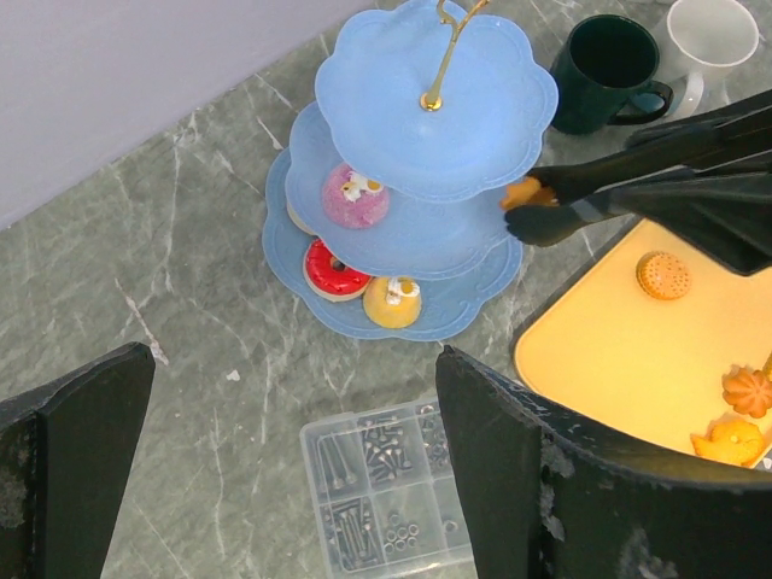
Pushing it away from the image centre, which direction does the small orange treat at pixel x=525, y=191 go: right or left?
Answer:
right
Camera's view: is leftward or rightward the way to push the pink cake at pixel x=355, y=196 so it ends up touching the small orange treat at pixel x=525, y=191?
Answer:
rightward
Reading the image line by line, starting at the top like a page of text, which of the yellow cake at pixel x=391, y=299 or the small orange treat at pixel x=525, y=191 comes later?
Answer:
the yellow cake
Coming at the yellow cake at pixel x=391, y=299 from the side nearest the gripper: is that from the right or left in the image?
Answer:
left
